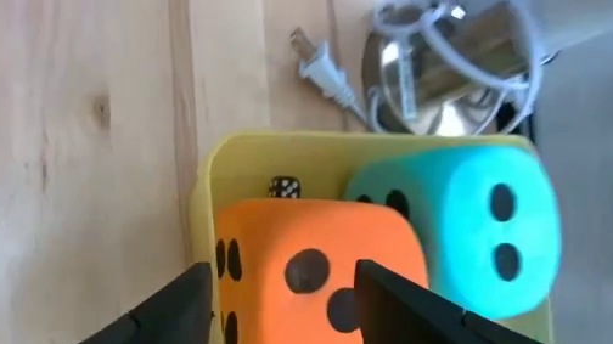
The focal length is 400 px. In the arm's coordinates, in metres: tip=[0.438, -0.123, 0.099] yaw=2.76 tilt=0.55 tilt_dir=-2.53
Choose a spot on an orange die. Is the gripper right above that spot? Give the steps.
Orange die: at (305, 305)
Where the gripper would land: (250, 278)
Offset right in the picture ≈ 0.020 m
Offset up in the picture ≈ -0.010 m
Picture right, in the arm's axes = (cos(yaw), sin(yaw)) = (cos(2.76), sin(2.76)) = (-0.928, 0.372)
Picture up, in the arm's axes = (-sin(yaw), cos(yaw)) = (-0.372, -0.928)
Move = offset right × picture right + offset up × picture up = 0.020 × (-0.928, 0.372) + (-0.010) × (-0.372, -0.928) = (-0.015, 0.017) m
Target = tip + move = (0.438, -0.123) + (-0.015, 0.017) = (0.423, -0.106) m
Length of the move = √((-0.015)² + 0.017²) = 0.023 m
Lined up (within 0.02 m)? 0.023 ≥ 0.02, so no
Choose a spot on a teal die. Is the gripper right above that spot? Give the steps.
Teal die: at (464, 231)
Where the gripper would land: (250, 278)
Offset right in the picture ≈ 0.096 m
Offset up in the picture ≈ 0.018 m
Picture right, in the arm's axes = (cos(yaw), sin(yaw)) = (cos(2.76), sin(2.76)) = (-0.928, 0.372)
Picture up, in the arm's axes = (-sin(yaw), cos(yaw)) = (-0.372, -0.928)
Move = offset right × picture right + offset up × picture up = 0.096 × (-0.928, 0.372) + 0.018 × (-0.372, -0.928) = (-0.096, 0.019) m
Target = tip + move = (0.438, -0.123) + (-0.096, 0.019) = (0.342, -0.104) m
Length of the move = √((-0.096)² + 0.019²) = 0.098 m
Lined up (within 0.02 m)? 0.098 ≥ 0.02, so no
